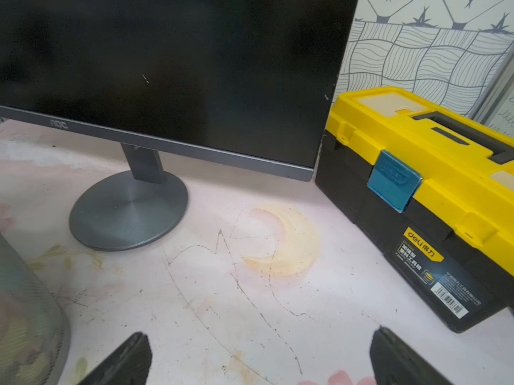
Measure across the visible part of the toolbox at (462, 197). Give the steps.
Physical size: about 23.6 cm
Edge pixels: (419, 294), (492, 131)
Size in the image = sqrt((492 - 419)^2 + (294 - 131)^2) = 179 px
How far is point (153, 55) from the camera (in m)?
0.22
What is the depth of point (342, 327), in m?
0.32
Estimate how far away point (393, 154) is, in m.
0.33
